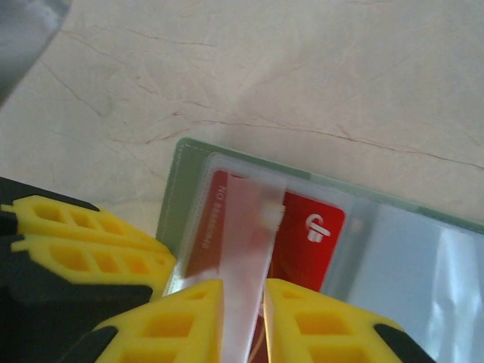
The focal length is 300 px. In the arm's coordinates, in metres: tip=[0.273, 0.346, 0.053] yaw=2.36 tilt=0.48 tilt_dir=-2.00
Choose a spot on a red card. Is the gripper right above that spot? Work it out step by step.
Red card: at (310, 242)
Going straight down, the gripper lands at: (254, 268)
Gap right in the image ≈ 0.022 m
Gap up in the image ≈ 0.012 m
Image right, in the arm's axes = (cos(yaw), sin(yaw)) = (cos(2.36), sin(2.36)) = (-0.710, 0.704)
Image up, in the arm's axes = (-sin(yaw), cos(yaw)) = (-0.704, -0.710)
Move = gap right × image right + gap up × image up = 0.022 × (-0.710, 0.704) + 0.012 × (-0.704, -0.710) = (-0.024, 0.007) m
Target = tip + move = (0.273, 0.346) + (-0.024, 0.007) = (0.249, 0.353) m
Distance to move = √((-0.024)² + 0.007²) = 0.025 m
Lined up (within 0.02 m)? 0.025 ≥ 0.02, so no
